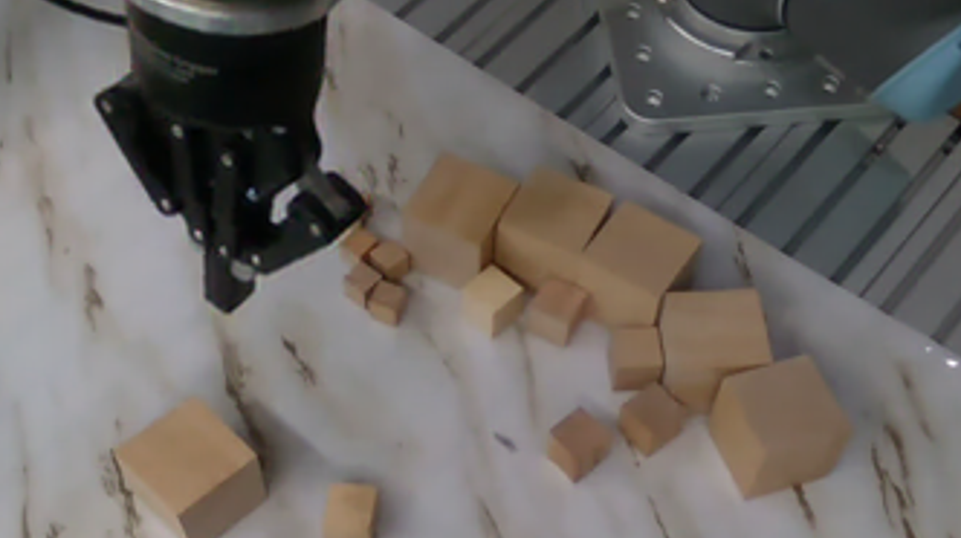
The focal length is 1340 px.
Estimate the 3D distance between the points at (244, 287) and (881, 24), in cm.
49.4
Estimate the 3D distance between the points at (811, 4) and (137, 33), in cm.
56.1
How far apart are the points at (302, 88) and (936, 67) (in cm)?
51.2
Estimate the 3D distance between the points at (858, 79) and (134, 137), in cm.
54.6
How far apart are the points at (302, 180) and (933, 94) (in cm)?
51.1
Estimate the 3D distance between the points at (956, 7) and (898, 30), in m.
0.038
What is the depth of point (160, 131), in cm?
58.0
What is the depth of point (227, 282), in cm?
61.8
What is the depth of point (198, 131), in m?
0.544
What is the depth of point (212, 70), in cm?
48.4
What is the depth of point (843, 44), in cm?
90.2
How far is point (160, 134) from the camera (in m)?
0.580
